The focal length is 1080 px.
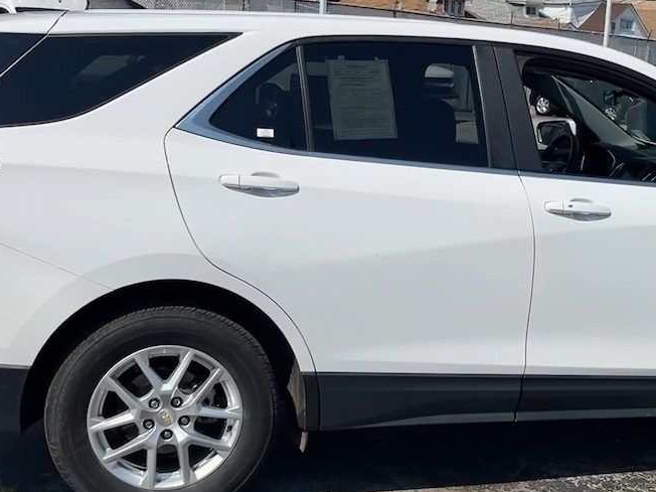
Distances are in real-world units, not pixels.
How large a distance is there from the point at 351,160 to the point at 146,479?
4.35 feet

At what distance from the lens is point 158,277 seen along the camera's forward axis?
3695 mm

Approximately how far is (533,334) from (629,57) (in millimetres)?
1184

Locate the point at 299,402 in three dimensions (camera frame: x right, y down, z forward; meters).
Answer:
(-0.10, 0.57, 3.95)

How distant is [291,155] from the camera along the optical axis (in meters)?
3.82

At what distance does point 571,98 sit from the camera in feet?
15.1

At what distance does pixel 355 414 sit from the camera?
3943 mm

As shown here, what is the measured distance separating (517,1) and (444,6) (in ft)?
40.2

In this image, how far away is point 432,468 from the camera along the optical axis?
4.49 metres

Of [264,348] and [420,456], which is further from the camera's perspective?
[420,456]

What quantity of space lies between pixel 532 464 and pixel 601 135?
148 cm

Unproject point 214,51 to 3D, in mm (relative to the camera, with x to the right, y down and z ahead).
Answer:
(-394, -684, 3889)

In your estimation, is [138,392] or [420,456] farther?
[420,456]

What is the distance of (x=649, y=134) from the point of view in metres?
4.54

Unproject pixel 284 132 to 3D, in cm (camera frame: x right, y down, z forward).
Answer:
(-15, -40, 387)

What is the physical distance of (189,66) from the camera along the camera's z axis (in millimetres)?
3859

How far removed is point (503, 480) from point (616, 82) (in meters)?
1.68

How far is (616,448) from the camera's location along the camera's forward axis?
15.5 feet

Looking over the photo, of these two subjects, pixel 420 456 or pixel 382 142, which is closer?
pixel 382 142

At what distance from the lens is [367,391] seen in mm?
3917

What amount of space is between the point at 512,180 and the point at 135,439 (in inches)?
63.9
